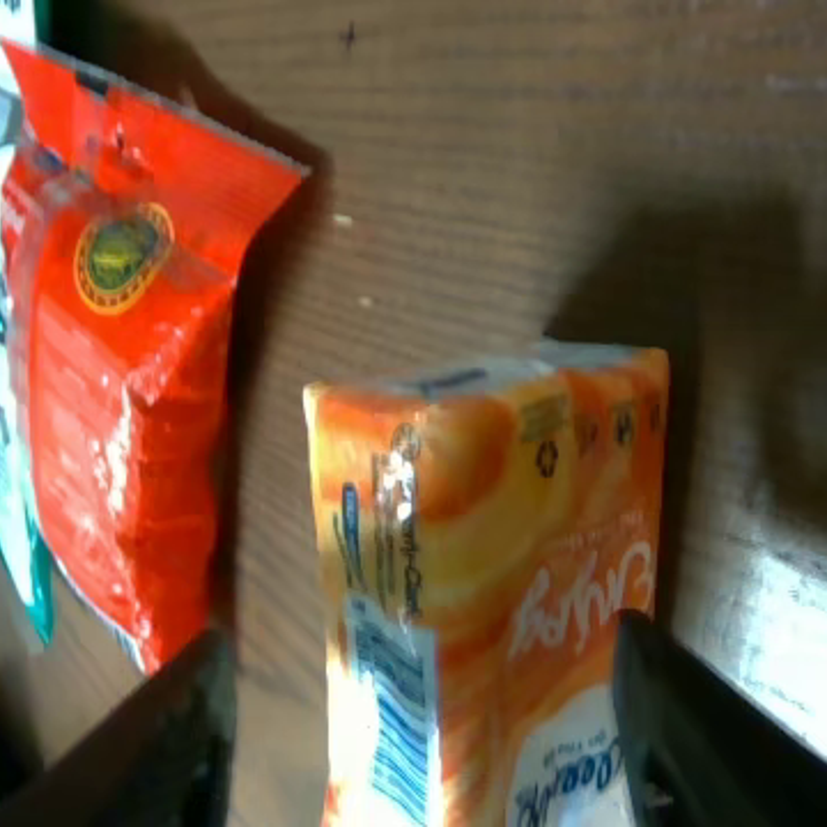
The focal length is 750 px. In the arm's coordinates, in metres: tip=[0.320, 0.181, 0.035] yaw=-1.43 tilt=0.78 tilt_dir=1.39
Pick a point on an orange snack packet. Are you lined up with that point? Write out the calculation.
Orange snack packet: at (485, 467)
Going straight down, the gripper lands at: (402, 683)
Error right in the image: about 0.010 m
Error up in the image: about 0.031 m
Image right, in the arm's axes = (cos(yaw), sin(yaw)) = (cos(-1.43), sin(-1.43)) = (0.140, -0.990)
Image up, in the arm's axes = (-sin(yaw), cos(yaw)) = (0.990, 0.140)
Move = error right * image right + error up * image up = 0.010 * (0.140, -0.990) + 0.031 * (0.990, 0.140) = (0.032, -0.006) m
Target = tip + move = (0.320, 0.181) + (0.032, -0.006) = (0.352, 0.175) m
Distance to move = sqrt(0.032^2 + (-0.006)^2) = 0.033 m
Lined up (within 0.02 m)? 0.033 >= 0.02, so no
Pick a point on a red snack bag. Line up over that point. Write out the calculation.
Red snack bag: at (143, 194)
Going straight down, the gripper lands at: (402, 683)
Error right in the image: about -0.112 m
Error up in the image: about 0.068 m
Image right, in the arm's axes = (cos(yaw), sin(yaw)) = (cos(-1.43), sin(-1.43)) = (0.140, -0.990)
Image up, in the arm's axes = (-sin(yaw), cos(yaw)) = (0.990, 0.140)
Move = error right * image right + error up * image up = -0.112 * (0.140, -0.990) + 0.068 * (0.990, 0.140) = (0.052, 0.120) m
Target = tip + move = (0.320, 0.181) + (0.052, 0.120) = (0.372, 0.301) m
Distance to move = sqrt(0.052^2 + 0.120^2) = 0.131 m
Lined up before moving (within 0.02 m)? 0.131 >= 0.02, so no
